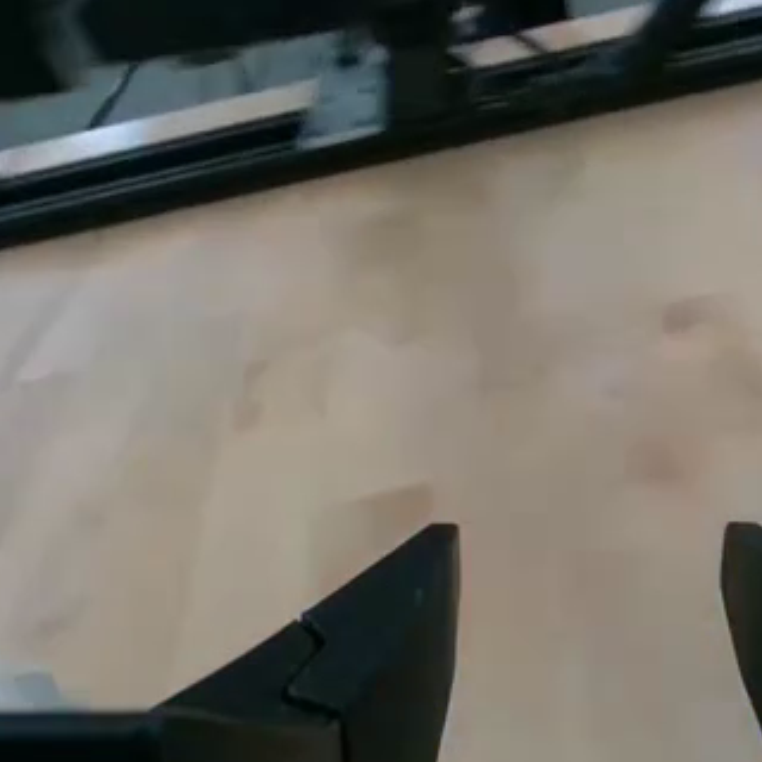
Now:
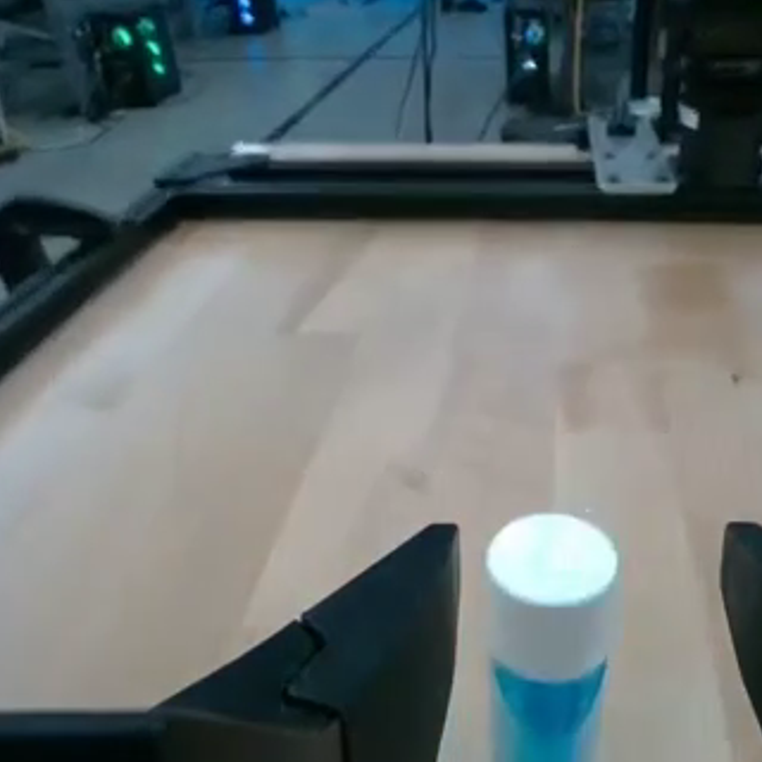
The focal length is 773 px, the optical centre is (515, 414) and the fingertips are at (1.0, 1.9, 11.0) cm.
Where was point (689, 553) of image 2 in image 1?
[309, 545]
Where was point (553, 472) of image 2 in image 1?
[212, 485]
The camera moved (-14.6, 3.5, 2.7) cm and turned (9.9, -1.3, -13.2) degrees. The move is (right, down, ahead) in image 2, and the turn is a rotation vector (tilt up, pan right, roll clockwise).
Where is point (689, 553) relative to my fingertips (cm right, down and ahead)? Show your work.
Same point in image 1: (309, 545)
Lens distortion: small
With the camera's turn undone = (309, 545) rotated by (-9.9, 1.3, 13.2) degrees = (279, 634)
Shift in x = 279 - 689 = -410 px
Pixels from centre = 279 - 515 = -236 px
Depth = (focal length × move right - pixels from centre × move ahead) / shift = (773 × (-14.6) - (-236) × 2.7) / (-410) = (-11285.8 - (-637.2)) / (-410) = -10648.6 / (-410) = 26.0 cm
Right of the camera = (x - centre x) × depth / focal length = (689 - 515) × 26.0 / 773 = 5.9 cm
Down from the camera = (y - centre y) × depth / focal length = (553 - 414) × 26.0 / 773 = 4.7 cm
Offset = (right, down, depth) - fingertips = (5.9, 4.7, 26.0) - (1.0, 1.9, 11.0) = (4.9, 2.8, 15.0) cm
Would closing now pinch that exact spot? no
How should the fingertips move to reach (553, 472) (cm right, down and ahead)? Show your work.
Same point in image 1: (212, 485)
Lens distortion: small
With the camera's turn undone = (212, 485) rotated by (-9.9, 1.3, 13.2) degrees = (201, 549)
Shift in x = 201 - 553 = -352 px
Pixels from centre = 201 - 515 = -314 px
Depth = (focal length × move right - pixels from centre × move ahead) / shift = (773 × (-14.6) - (-314) × 2.7) / (-352) = (-11285.8 - (-847.8)) / (-352) = -10438 / (-352) = 29.7 cm
Right of the camera = (x - centre x) × depth / focal length = (553 - 515) × 29.7 / 773 = 1.5 cm
Down from the camera = (y - centre y) × depth / focal length = (472 - 414) × 29.7 / 773 = 2.2 cm
Offset = (right, down, depth) - fingertips = (1.5, 2.2, 29.7) - (1.0, 1.9, 11.0) = (0.5, 0.3, 18.7) cm
Would closing now pinch that exact spot? no
